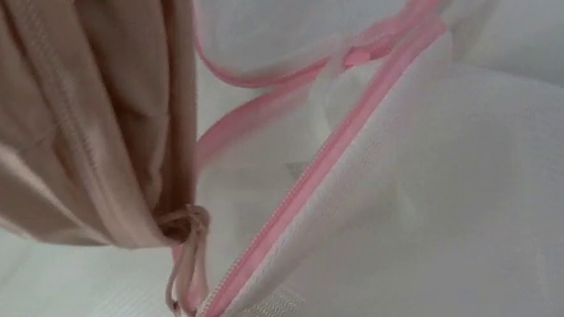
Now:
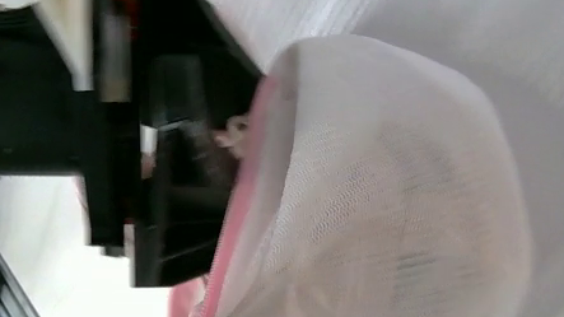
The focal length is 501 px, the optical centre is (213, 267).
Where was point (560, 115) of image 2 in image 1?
out of view
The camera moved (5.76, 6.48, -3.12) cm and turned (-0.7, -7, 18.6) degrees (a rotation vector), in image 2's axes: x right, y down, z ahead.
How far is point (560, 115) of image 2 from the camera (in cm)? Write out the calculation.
Same point in image 1: out of view, so can't triangulate
Estimated depth ≈ 18.2 cm
